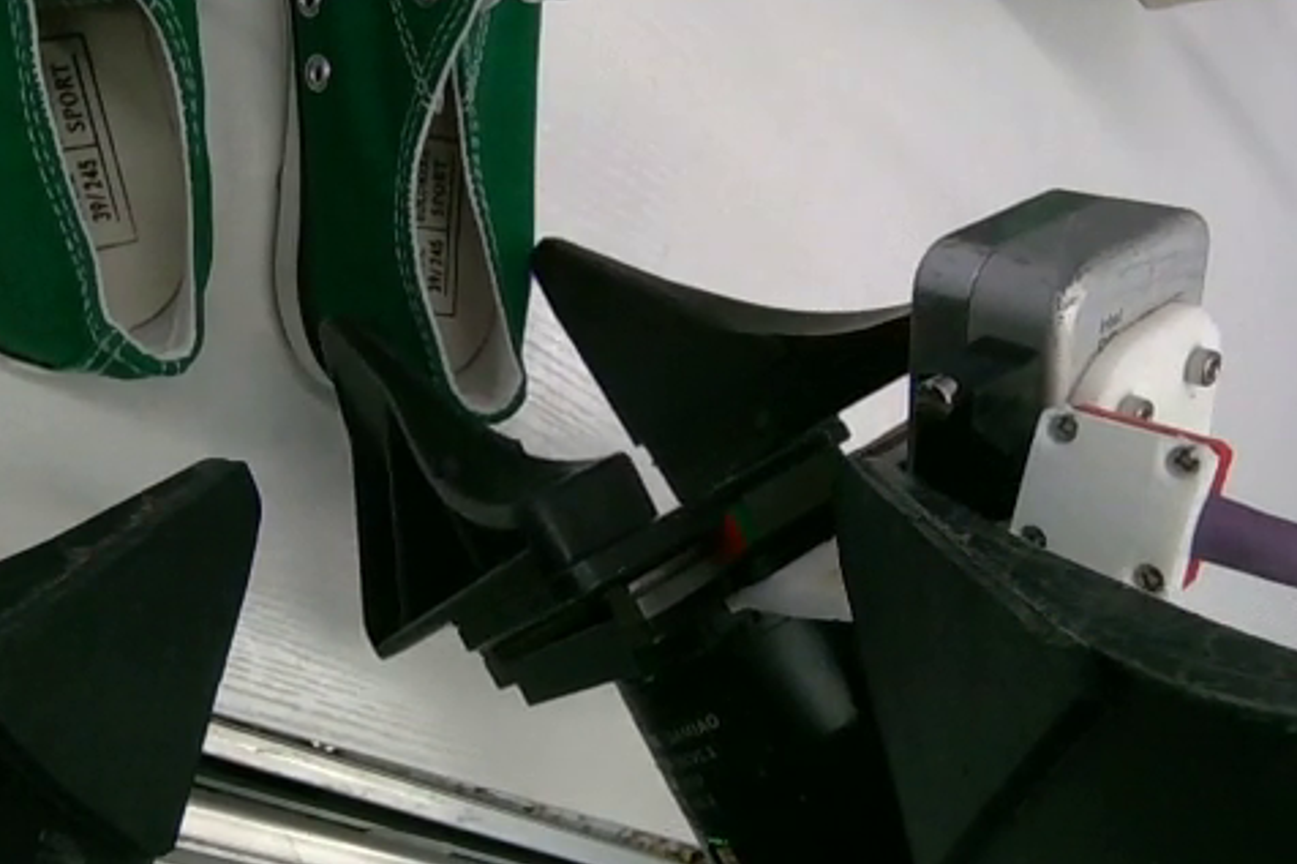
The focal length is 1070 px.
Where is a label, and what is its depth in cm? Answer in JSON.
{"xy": [72, 85], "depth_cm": 25.0}
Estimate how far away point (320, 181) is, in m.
0.262
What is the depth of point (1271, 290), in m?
0.608
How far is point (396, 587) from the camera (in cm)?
23.9
